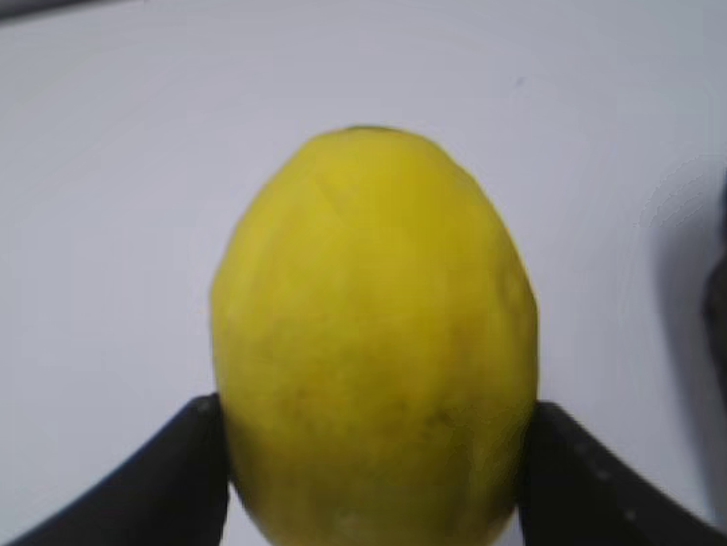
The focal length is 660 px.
Weighing the spot at x=204, y=445 against the spot at x=140, y=295 for camera distance, the nearer is the spot at x=204, y=445.
From the camera's viewpoint, the closer of the spot at x=383, y=366 and the spot at x=105, y=406 is the spot at x=383, y=366.
The depth at the lemon at x=372, y=354 is 9 centimeters.
Of the pair the spot at x=78, y=439 and the spot at x=561, y=443, the one farther out is the spot at x=78, y=439.
Relative to the camera, the spot at x=544, y=237 sits at a depth of 34 centimeters.
